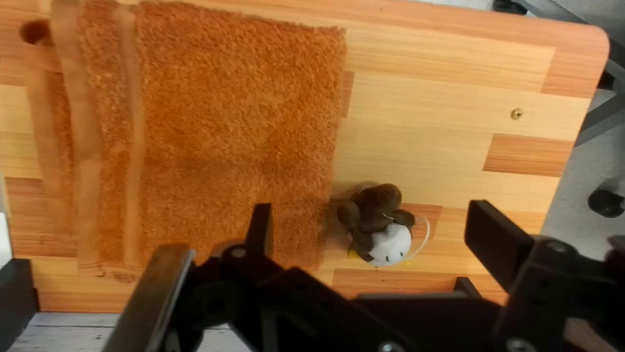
Going by depth from the camera, is the point at (x=259, y=217) the nearer one relative to the counter near (x=439, y=112)?
A. Yes
B. No
A.
How far does the brown-and-white plush toy near (x=376, y=210) lie from the point of view of this shot?
A. 242 millimetres
B. 521 millimetres
A.
Guess how far the point at (x=349, y=46) is from the lens.
A. 393 millimetres
B. 676 millimetres
C. 229 millimetres
C.
